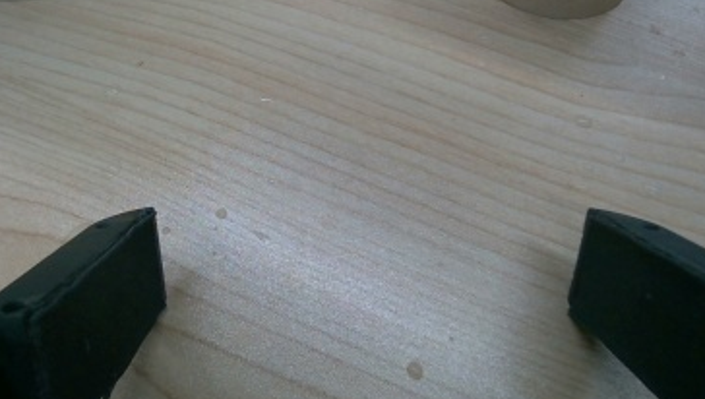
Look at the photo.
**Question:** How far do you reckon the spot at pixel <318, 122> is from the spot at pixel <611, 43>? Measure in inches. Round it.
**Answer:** 4

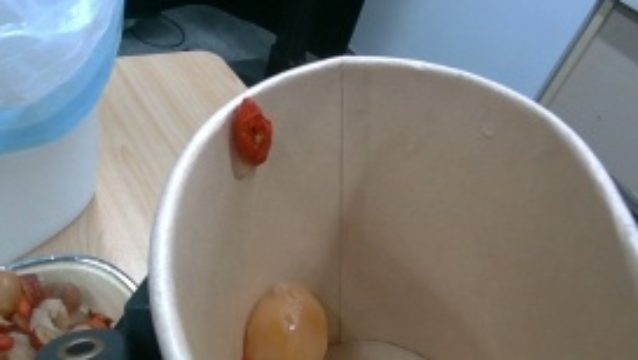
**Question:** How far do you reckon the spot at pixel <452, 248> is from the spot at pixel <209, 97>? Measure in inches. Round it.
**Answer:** 21

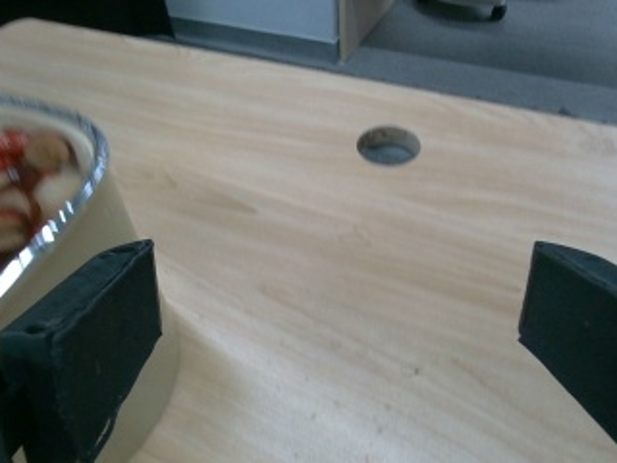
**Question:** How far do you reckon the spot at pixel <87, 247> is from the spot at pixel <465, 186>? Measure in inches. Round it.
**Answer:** 10

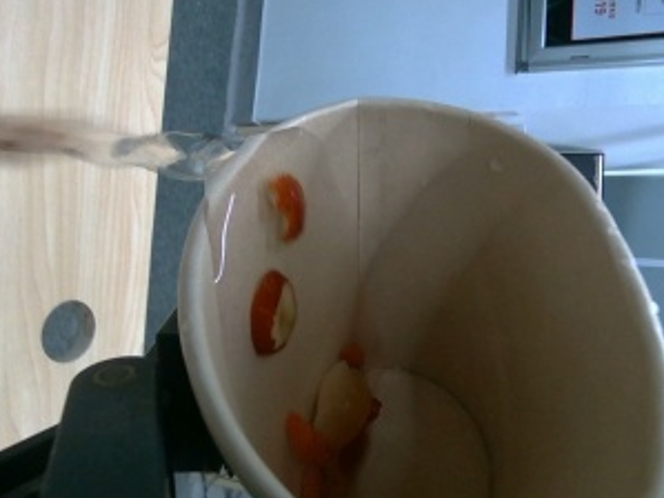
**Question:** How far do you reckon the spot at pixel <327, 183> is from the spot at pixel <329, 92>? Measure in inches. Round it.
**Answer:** 59

